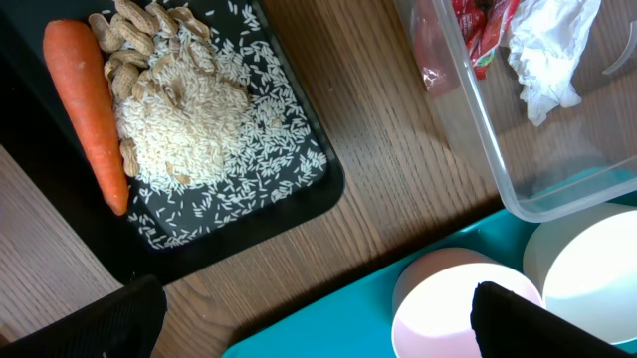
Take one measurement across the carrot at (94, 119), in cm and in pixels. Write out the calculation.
True size ≈ 13.3 cm
Edges: (61, 20), (125, 211)
Size in pixels = √((125 − 61)² + (211 − 20)²) = 201 px
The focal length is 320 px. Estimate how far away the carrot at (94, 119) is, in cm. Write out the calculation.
Depth = focal length × true size / size in pixels = 320 × 13.3 / 201 = 21.2 cm
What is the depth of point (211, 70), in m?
0.22
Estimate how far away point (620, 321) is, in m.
0.26
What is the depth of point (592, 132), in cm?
25.7
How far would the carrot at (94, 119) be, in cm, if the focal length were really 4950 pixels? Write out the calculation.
Depth = focal length × true size / size in pixels = 4950 × 13.3 / 201 = 327.5 cm
